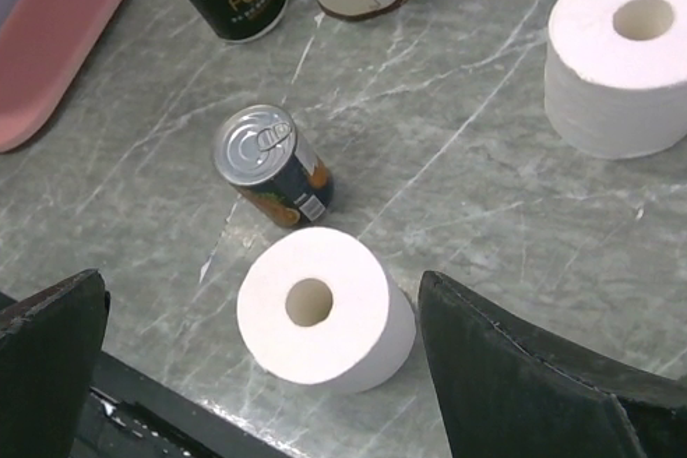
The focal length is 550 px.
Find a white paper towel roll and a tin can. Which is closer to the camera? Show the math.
White paper towel roll: pixel (327, 320), depth ≈ 37.3 cm
Tin can: pixel (264, 157), depth ≈ 43.4 cm
Comparison: 37.3 < 43.4
Closer: white paper towel roll
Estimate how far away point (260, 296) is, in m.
0.398
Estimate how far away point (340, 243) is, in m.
0.389
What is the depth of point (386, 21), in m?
0.567
